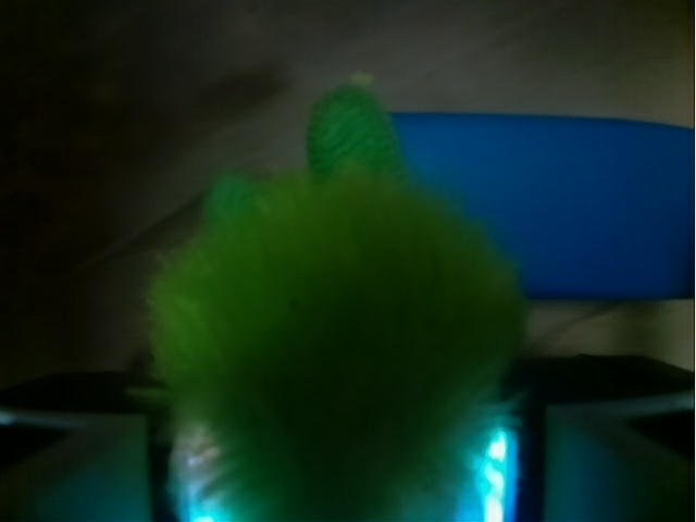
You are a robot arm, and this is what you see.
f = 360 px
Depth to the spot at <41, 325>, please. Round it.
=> About 10 cm.
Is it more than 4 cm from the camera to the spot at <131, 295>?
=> Yes.
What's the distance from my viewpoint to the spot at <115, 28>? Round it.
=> About 10 cm.
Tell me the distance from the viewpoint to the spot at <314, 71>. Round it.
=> About 9 cm.
